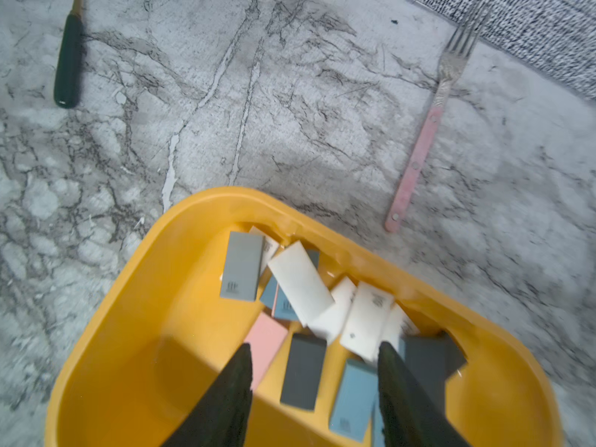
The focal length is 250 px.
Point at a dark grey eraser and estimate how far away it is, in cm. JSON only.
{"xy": [303, 372], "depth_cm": 17.2}
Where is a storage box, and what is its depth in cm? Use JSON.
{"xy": [115, 367], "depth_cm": 15.0}
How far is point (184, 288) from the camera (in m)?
0.187
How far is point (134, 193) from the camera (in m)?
0.208
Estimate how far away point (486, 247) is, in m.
0.216
